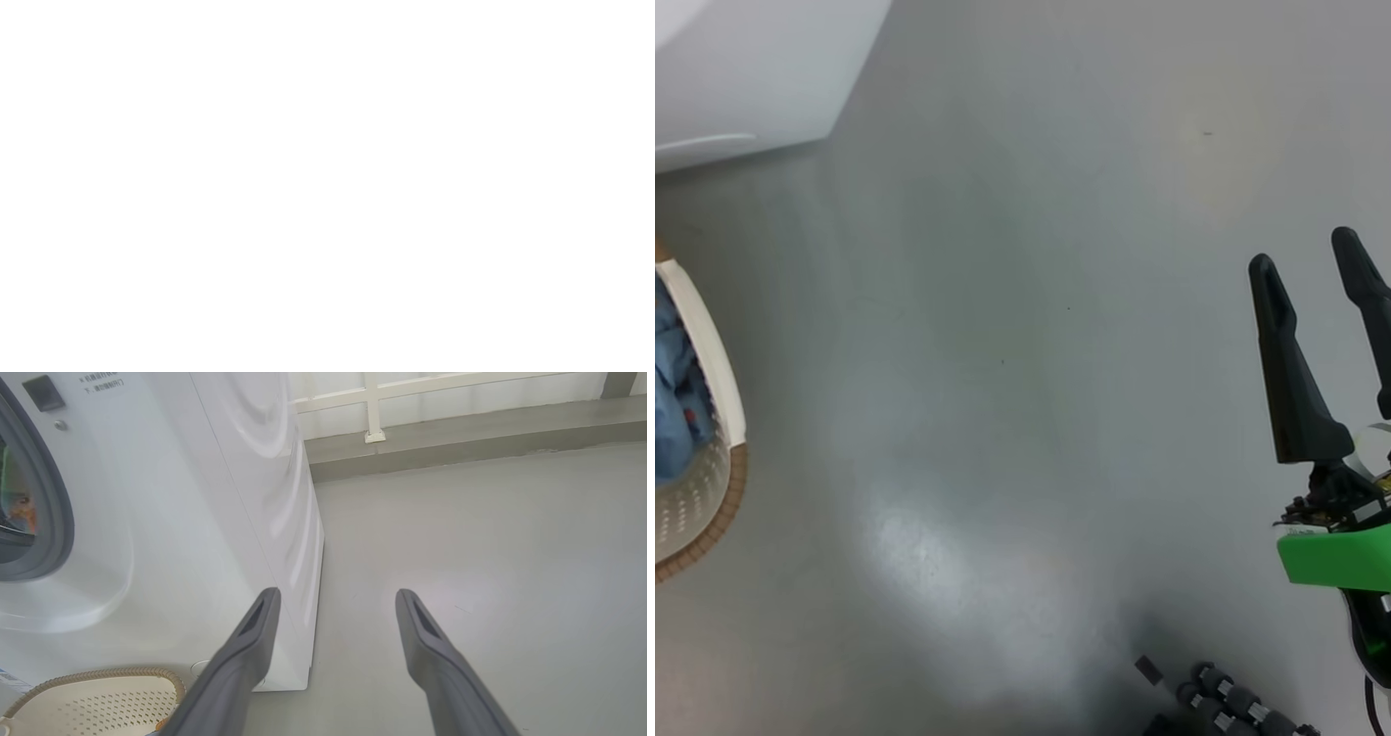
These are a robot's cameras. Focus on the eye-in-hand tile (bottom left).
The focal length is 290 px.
camera to the white railing seen at (371, 389) distance pls
Answer in m.
=> 1.04 m.
camera to the surface at (352, 425) distance pls
Answer in m.
=> 1.19 m.
camera to the raised grey kerb seen at (484, 428) distance pls
Answer in m.
=> 1.03 m.
camera to the surface at (297, 624) distance pls
Answer in m.
=> 0.47 m.
camera to the surface at (204, 486) distance pls
Answer in m.
=> 0.25 m.
